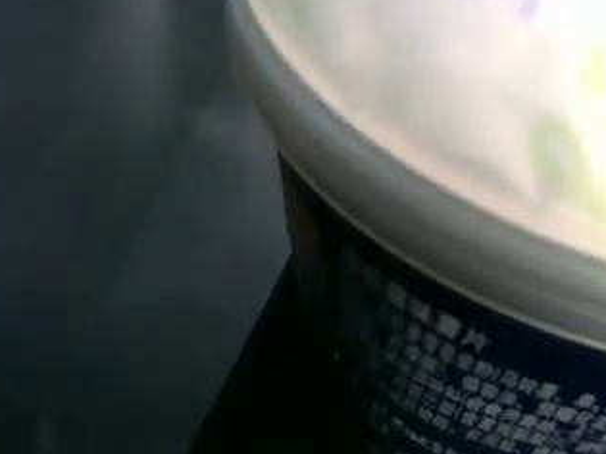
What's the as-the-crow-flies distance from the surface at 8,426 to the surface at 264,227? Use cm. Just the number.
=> 11.7
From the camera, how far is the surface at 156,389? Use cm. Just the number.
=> 23.3
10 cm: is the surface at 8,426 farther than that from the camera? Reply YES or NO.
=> YES.
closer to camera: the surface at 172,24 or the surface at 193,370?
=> surface at 193,370
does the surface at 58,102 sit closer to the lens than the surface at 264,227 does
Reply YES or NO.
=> NO.
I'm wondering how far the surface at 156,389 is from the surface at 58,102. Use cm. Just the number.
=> 15.4
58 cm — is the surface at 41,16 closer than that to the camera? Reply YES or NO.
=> YES.
